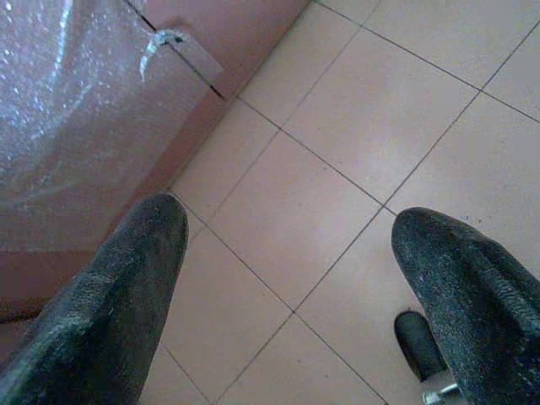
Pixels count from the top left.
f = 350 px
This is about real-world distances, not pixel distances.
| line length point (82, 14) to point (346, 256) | 60.8 cm. |
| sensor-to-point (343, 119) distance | 75.6 cm. |
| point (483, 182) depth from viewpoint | 64.1 cm. |
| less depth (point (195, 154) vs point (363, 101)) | Point (363, 101). |
